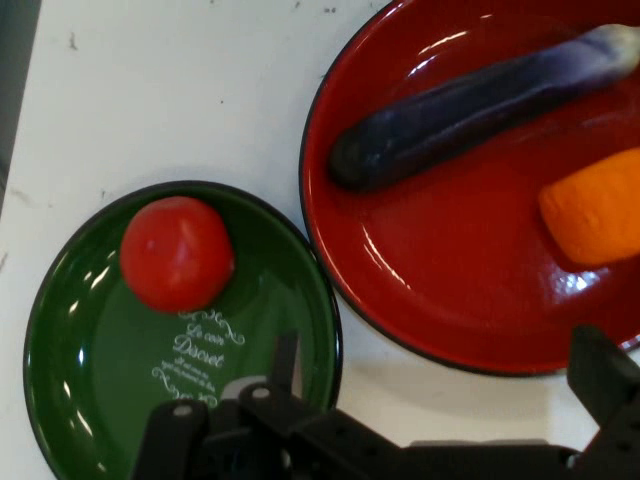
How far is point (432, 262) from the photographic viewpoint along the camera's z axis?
1.243 ft

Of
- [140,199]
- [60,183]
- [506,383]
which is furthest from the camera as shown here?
[60,183]

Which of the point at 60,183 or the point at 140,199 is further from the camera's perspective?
the point at 60,183

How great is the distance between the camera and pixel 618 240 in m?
0.303

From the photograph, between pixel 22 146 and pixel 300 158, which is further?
pixel 22 146

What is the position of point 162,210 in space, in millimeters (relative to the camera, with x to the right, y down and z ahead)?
(-98, -18, 377)

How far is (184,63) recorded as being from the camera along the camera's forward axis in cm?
46.1

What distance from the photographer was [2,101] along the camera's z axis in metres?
0.508

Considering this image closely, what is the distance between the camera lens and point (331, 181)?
389 millimetres

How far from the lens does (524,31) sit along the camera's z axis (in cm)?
38.8

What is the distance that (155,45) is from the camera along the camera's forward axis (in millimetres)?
472

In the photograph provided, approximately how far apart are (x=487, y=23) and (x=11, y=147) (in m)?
0.378

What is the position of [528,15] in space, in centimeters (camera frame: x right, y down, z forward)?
(13.0, -14.1, 38.3)

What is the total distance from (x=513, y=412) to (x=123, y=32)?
399 mm

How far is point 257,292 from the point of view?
40.8 centimetres

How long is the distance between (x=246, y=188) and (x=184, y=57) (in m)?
0.120

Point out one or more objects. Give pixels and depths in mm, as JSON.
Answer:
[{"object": "red tomato", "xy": [178, 252], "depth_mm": 366}, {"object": "orange chunk", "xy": [596, 205], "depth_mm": 305}, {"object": "dark green plate", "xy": [80, 350], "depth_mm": 428}, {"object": "red plate", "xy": [440, 269], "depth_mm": 377}, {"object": "purple eggplant", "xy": [470, 101], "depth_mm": 350}]

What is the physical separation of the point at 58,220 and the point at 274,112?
0.188m
